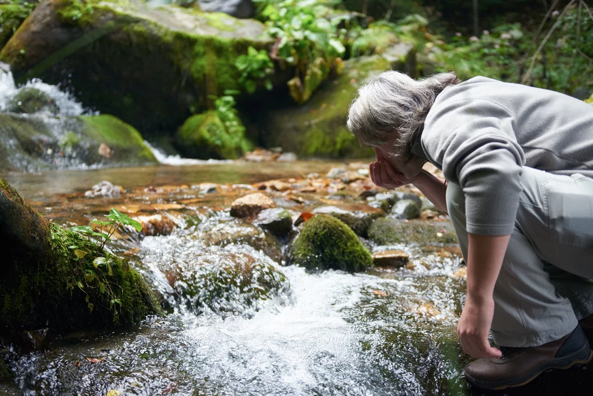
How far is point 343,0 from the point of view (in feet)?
39.7

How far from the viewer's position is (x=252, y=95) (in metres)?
9.14

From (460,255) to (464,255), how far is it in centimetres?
165

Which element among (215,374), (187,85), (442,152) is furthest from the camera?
(187,85)

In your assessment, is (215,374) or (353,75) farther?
(353,75)

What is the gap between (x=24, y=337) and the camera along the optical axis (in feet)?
5.23

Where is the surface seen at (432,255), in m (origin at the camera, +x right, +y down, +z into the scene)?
(0.93, 0.39, 2.94)

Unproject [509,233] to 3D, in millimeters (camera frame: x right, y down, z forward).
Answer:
(543, 91, 1095)

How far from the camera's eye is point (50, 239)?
5.46 feet

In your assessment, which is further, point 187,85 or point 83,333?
point 187,85

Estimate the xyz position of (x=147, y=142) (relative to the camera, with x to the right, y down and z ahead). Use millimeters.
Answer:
(-2831, -1048, 8203)

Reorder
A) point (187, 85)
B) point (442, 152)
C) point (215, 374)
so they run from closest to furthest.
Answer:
point (442, 152)
point (215, 374)
point (187, 85)

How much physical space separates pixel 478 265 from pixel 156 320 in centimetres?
145

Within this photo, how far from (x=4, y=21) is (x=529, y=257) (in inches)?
340

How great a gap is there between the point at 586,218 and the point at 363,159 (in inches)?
263

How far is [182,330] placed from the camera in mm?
1928

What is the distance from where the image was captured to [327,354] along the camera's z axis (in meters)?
1.71

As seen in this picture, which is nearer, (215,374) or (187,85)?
(215,374)

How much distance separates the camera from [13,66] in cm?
686

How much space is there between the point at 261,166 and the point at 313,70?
2.82m

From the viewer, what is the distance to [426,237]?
3326 millimetres

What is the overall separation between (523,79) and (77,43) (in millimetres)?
6654

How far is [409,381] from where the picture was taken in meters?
1.55
